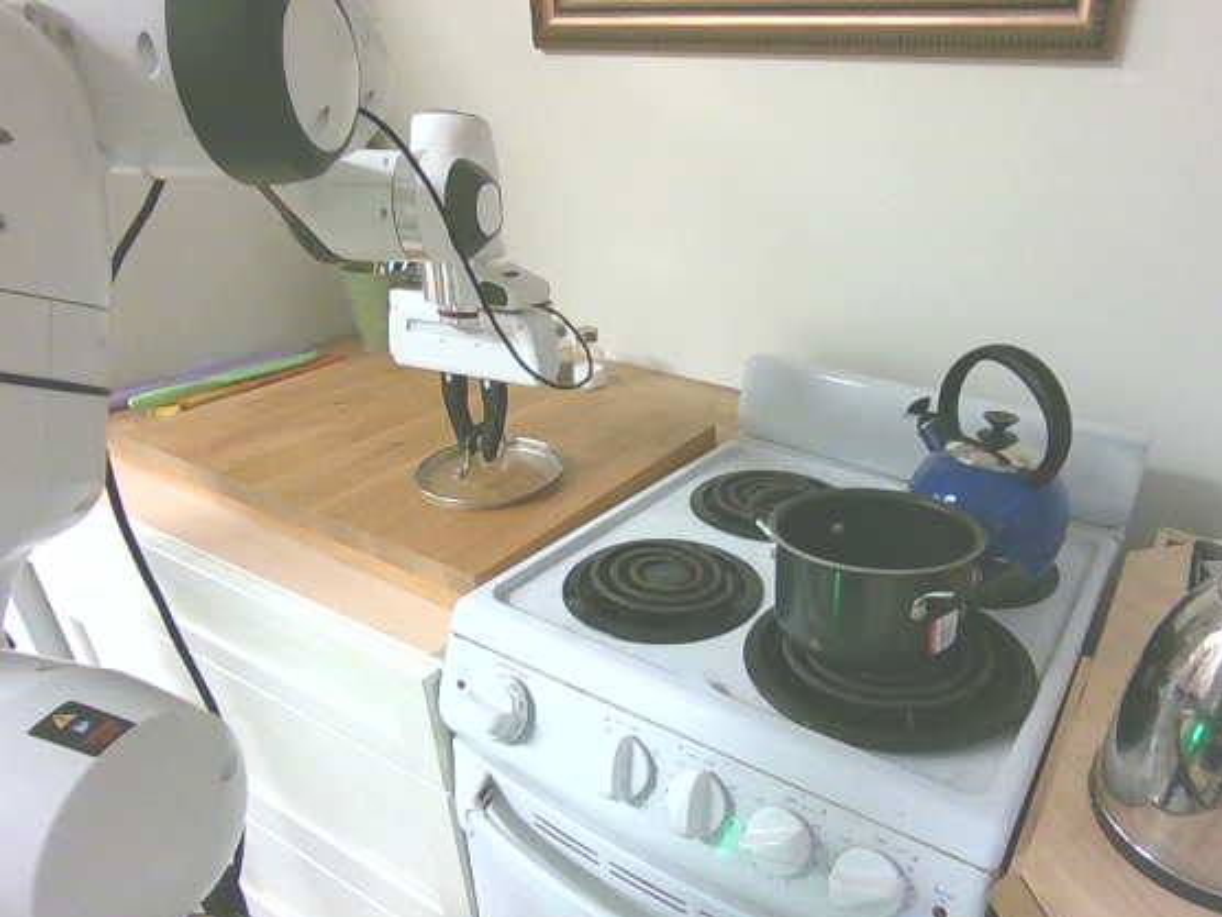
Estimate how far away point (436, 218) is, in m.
0.74
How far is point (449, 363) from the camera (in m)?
0.92
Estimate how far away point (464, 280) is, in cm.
85.1
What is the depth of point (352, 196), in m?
0.74
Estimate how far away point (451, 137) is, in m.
0.78
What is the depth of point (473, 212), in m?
0.76
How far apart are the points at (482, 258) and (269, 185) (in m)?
0.22
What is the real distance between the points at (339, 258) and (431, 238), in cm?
9.9
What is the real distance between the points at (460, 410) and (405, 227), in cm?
24.2
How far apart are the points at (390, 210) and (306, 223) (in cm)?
7.3
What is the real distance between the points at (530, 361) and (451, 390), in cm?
12.4
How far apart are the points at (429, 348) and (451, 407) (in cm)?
6.7
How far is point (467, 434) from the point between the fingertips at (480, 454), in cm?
2.6
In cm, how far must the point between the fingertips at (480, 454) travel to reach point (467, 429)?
3.0
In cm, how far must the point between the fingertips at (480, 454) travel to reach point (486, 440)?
3.1
